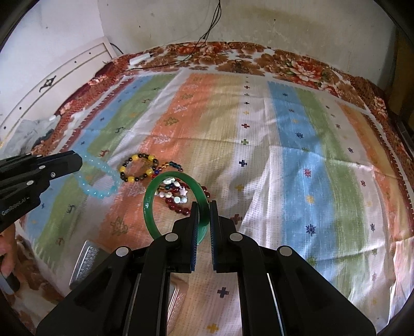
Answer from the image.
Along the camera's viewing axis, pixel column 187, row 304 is 15.9 centimetres out.
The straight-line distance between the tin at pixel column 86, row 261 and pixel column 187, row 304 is 15.3 centimetres.
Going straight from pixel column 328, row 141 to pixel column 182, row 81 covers 54.3 centimetres.
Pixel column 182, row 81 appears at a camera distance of 54.5 centimetres.
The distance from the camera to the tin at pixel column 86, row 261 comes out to 14.9 centimetres.
